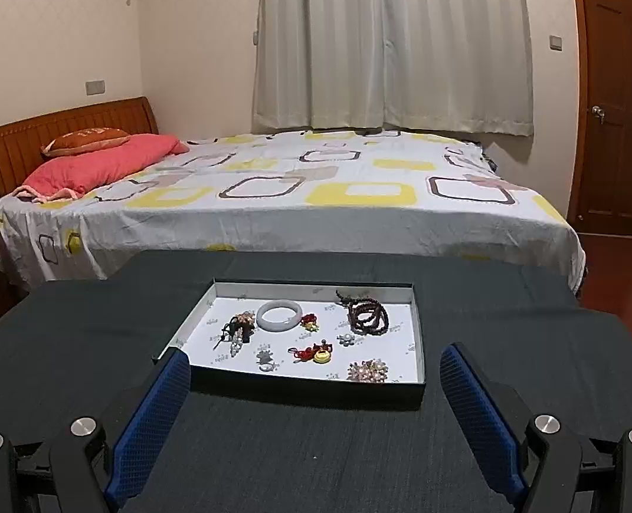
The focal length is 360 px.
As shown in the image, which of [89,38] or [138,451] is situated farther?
[89,38]

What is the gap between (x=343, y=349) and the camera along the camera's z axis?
463mm

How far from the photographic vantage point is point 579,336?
0.420 metres

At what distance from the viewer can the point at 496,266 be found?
66.4 cm

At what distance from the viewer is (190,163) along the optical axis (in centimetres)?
152.7

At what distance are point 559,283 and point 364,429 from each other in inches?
19.89

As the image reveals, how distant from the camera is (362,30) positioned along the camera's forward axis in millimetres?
1732

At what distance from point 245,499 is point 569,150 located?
2.422 metres

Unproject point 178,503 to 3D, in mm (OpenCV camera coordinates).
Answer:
(-129, 232, 264)

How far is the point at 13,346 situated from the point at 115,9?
7.729 ft

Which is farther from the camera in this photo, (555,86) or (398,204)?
(555,86)

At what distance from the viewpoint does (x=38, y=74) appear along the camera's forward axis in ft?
4.314

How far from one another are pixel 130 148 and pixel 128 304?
126.9 centimetres

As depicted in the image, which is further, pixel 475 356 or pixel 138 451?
pixel 475 356

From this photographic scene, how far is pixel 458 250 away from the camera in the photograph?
72.5 centimetres

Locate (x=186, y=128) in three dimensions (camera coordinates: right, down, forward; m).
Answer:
(-0.891, -0.881, 2.278)

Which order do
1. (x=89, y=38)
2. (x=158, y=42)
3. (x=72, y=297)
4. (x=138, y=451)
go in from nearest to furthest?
(x=138, y=451) → (x=72, y=297) → (x=89, y=38) → (x=158, y=42)

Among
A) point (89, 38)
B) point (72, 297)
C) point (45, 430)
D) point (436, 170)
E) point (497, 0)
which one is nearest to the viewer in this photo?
point (45, 430)

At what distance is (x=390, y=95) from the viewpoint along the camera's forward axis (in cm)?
189.1

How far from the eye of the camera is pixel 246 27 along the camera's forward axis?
1.921 meters

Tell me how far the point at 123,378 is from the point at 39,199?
3.827 ft

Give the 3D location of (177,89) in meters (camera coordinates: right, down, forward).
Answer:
(-0.953, -1.150, 2.171)

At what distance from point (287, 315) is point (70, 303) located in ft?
1.461
